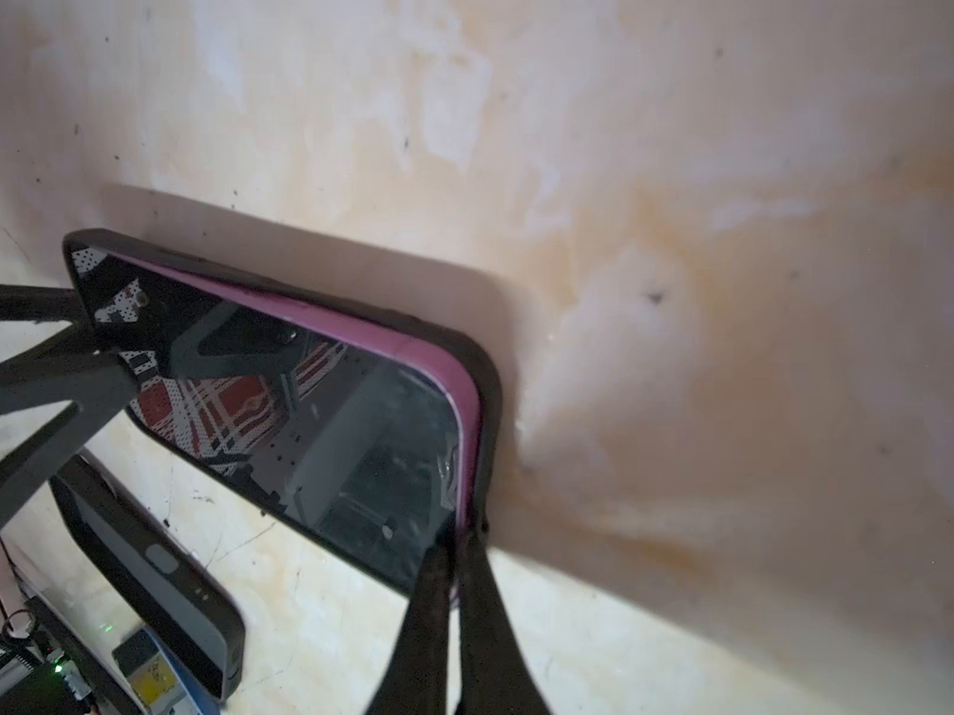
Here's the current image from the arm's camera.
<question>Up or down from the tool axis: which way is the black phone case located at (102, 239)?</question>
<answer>Move up.</answer>
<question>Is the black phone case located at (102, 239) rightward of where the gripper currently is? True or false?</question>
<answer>False.</answer>
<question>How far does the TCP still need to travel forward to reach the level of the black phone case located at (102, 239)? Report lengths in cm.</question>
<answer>Roughly 5.8 cm ahead of the tips.</answer>
